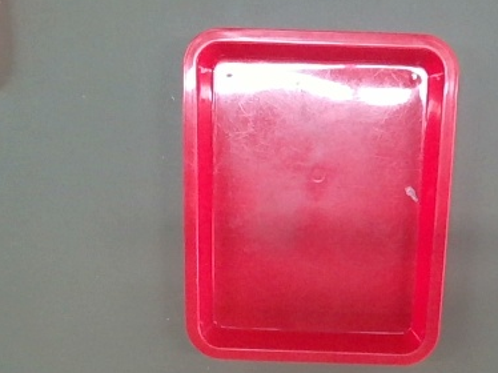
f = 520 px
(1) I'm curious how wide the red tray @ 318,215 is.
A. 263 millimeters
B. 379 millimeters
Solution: A
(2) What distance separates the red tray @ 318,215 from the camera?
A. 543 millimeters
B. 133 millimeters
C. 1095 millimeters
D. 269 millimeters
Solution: A
